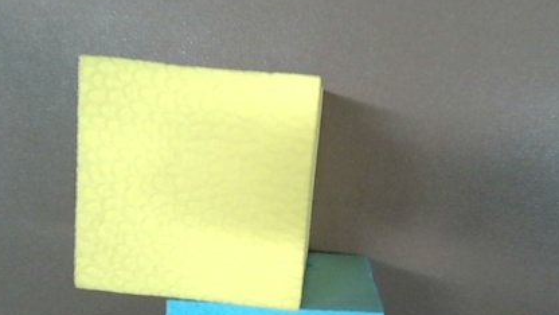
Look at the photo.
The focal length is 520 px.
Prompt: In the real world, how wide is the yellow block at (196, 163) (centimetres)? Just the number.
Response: 5.9

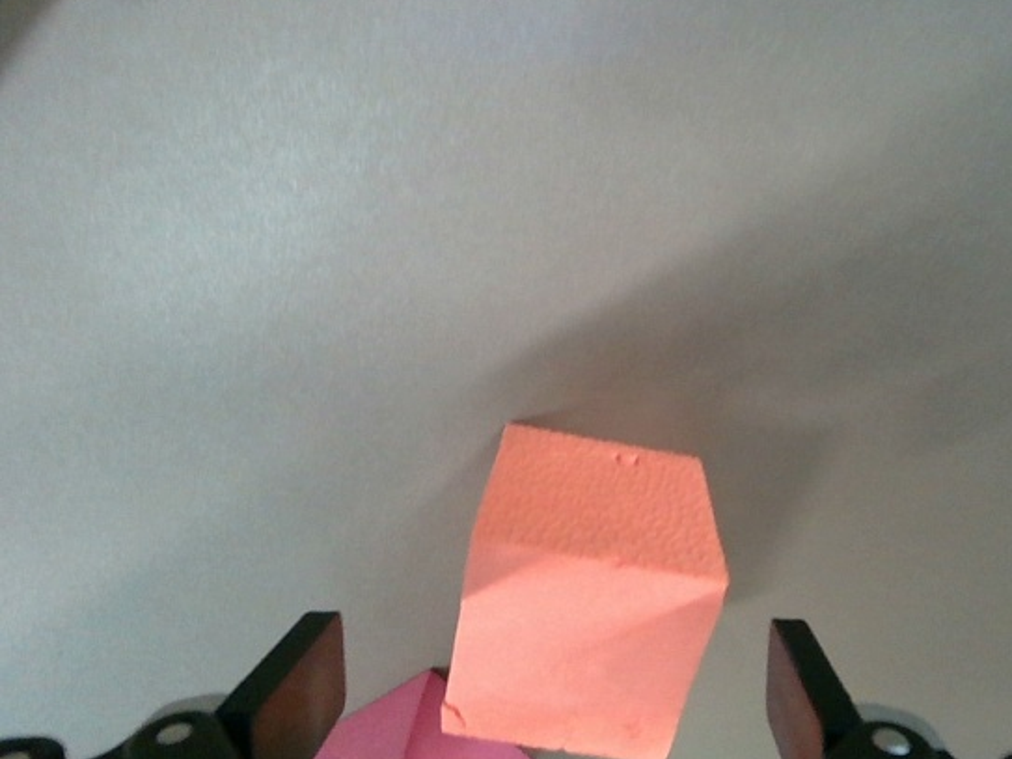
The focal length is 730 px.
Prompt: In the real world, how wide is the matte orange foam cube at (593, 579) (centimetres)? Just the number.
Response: 5.8

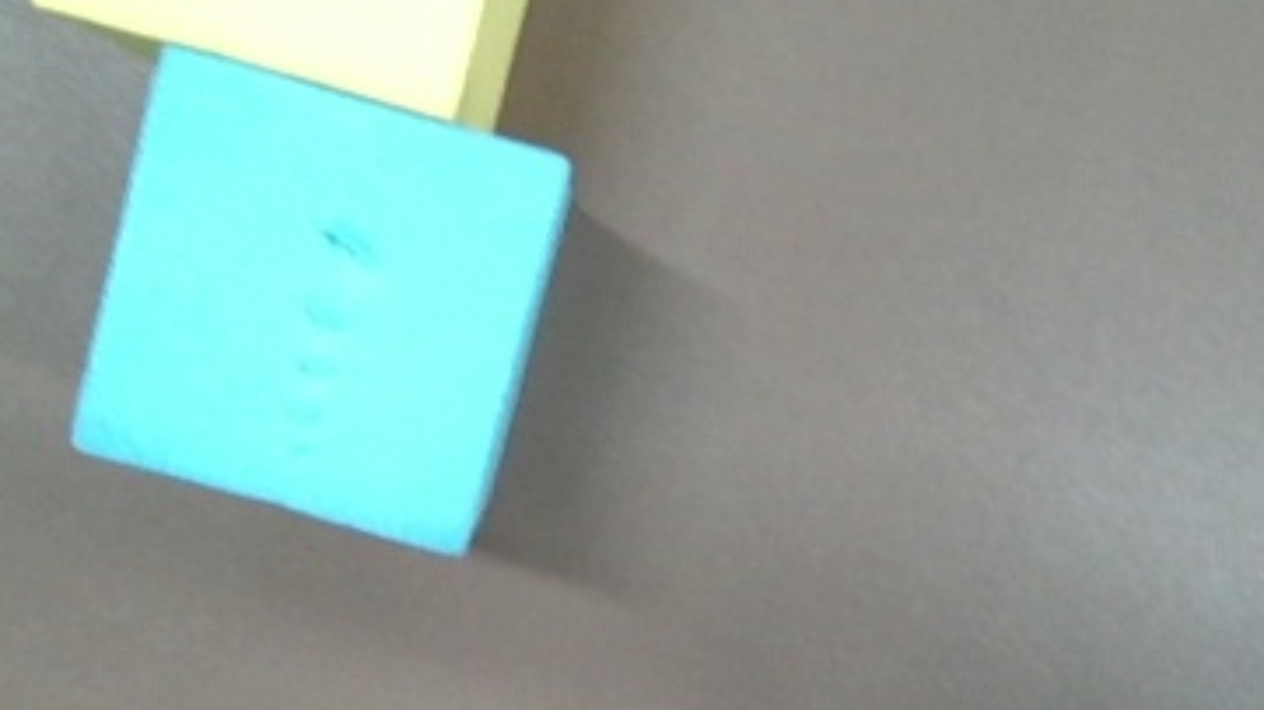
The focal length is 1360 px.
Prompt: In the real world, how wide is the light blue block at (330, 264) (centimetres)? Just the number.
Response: 5.9

